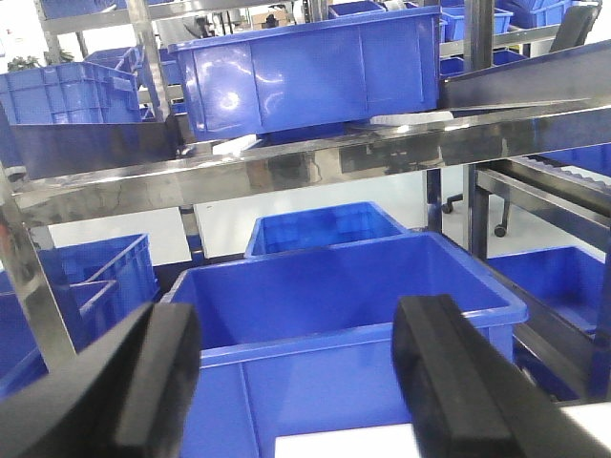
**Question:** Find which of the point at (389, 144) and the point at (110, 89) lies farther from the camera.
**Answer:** The point at (110, 89), by depth.

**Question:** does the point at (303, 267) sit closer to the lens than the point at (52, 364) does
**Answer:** Nope.

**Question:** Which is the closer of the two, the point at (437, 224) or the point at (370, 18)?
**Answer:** The point at (370, 18), I think.

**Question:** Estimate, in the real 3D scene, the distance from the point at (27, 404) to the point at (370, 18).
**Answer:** About 30.5 inches, straight-line.

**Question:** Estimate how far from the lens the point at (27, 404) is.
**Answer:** Around 2.9 inches.

